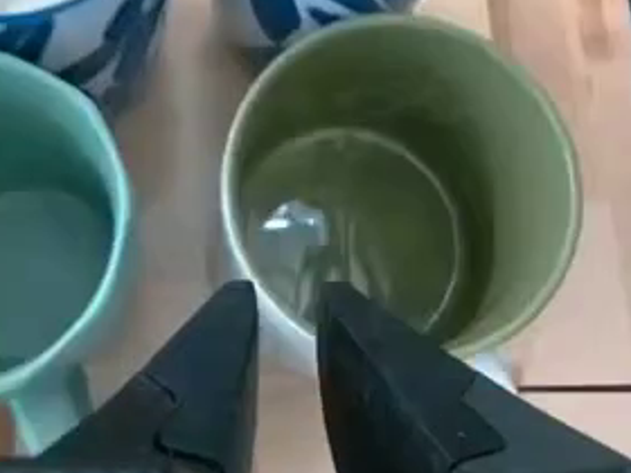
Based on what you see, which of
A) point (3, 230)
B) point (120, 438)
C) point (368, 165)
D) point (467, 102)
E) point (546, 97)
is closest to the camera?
point (120, 438)

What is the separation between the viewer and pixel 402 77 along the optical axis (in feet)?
0.765

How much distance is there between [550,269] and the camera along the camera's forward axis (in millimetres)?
197

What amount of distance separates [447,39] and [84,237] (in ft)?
0.475

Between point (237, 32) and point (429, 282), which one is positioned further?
point (429, 282)

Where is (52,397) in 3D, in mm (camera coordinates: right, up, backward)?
(-66, -40, -178)

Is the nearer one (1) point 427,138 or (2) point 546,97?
(2) point 546,97

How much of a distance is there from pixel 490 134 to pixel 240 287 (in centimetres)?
14.8

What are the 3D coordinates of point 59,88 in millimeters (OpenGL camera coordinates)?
(-65, 37, -178)

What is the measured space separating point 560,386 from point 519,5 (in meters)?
0.181

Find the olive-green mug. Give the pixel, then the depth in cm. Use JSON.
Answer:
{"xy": [404, 183], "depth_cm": 28.4}

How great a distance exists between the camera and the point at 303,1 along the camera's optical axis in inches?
8.15

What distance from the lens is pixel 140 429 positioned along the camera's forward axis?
64 mm

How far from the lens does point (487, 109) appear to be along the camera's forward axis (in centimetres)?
22.5

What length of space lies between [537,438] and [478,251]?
20.2 cm

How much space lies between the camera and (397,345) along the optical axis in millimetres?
86

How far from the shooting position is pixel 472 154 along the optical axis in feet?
0.813

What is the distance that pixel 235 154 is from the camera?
18.8 centimetres
